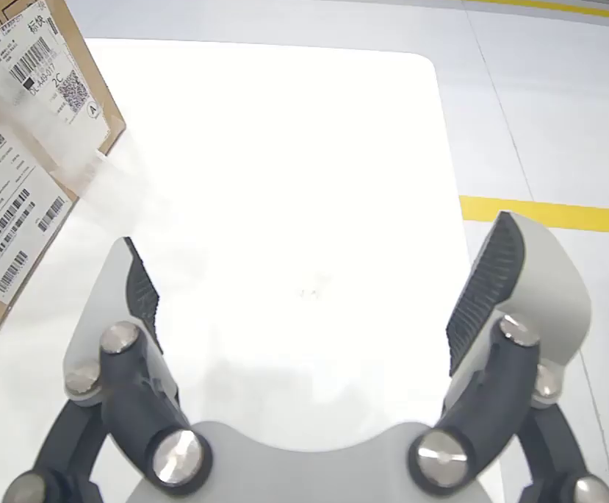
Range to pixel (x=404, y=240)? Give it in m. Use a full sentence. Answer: The distance from the camera to pixel (x=404, y=240) is 0.297 m.
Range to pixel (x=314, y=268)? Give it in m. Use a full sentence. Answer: The distance from the camera to pixel (x=314, y=268) is 0.287 m.
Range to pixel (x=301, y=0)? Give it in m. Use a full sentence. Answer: The distance from the camera to pixel (x=301, y=0) is 1.738 m.
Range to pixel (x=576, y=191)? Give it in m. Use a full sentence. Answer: The distance from the camera to pixel (x=576, y=191) is 1.068 m.
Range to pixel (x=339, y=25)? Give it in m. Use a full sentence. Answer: The distance from the camera to pixel (x=339, y=25) is 1.601 m.
